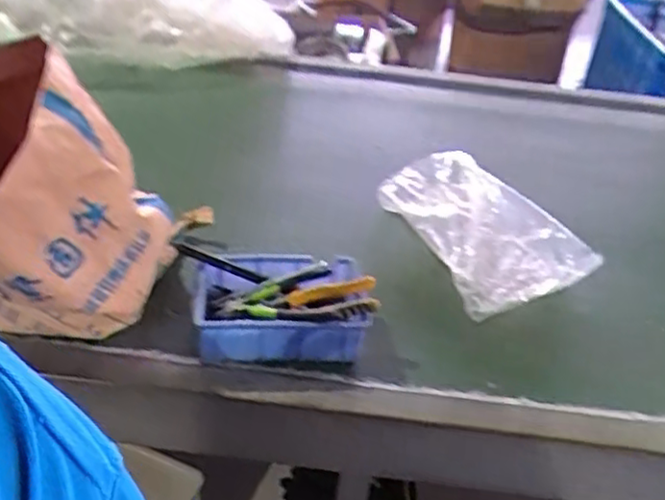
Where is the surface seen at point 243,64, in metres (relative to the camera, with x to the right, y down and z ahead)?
(-0.168, -0.350, 1.274)

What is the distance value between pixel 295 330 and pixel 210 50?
29.85 inches

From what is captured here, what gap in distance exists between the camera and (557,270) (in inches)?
39.39

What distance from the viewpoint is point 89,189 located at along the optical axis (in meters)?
0.663

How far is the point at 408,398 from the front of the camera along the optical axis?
2.508 ft

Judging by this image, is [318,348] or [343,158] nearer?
[318,348]

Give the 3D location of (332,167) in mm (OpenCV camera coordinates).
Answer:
(-1, -148, 1216)

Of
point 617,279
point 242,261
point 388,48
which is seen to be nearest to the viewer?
point 242,261

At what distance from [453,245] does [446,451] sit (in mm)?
357

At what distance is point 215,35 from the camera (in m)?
1.269

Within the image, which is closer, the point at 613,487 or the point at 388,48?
the point at 613,487

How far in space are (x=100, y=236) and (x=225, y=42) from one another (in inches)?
27.40

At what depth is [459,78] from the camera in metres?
1.399

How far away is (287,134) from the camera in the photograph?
4.100 ft

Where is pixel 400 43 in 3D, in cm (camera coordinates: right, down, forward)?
(23.9, -72.7, 237.6)

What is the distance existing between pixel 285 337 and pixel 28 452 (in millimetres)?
579

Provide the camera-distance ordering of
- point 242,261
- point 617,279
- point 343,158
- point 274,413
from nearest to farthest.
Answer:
point 274,413, point 242,261, point 617,279, point 343,158

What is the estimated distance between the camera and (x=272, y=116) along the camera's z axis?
1.249 meters

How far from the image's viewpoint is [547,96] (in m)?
1.456

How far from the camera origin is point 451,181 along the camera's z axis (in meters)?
1.102

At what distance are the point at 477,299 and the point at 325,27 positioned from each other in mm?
781

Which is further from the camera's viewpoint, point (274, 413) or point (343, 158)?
point (343, 158)

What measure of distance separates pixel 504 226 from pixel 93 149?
622mm
